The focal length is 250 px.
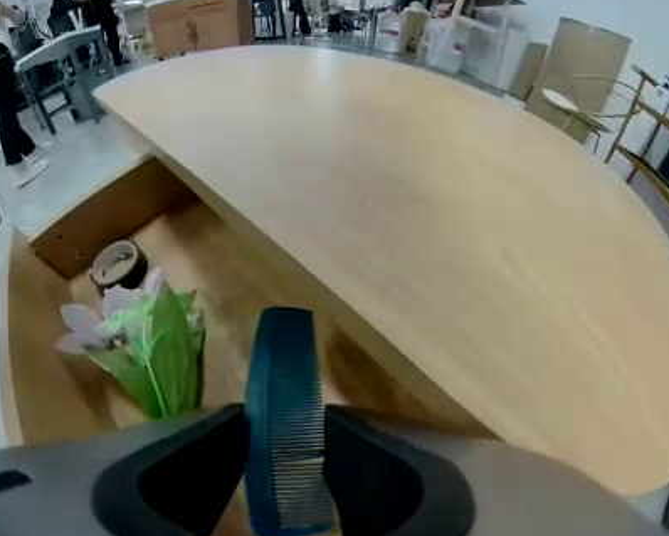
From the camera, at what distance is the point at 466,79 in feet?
5.65

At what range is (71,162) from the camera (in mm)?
956

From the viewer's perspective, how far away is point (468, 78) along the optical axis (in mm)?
1795

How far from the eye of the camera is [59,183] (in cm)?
81.4

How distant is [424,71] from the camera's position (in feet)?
1.33

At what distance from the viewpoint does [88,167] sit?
2.999 ft

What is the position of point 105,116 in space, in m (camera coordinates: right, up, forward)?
(-1.877, 1.357, 1.440)

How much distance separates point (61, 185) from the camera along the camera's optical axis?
80.4 centimetres

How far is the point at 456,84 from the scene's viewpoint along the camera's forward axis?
35.5 centimetres

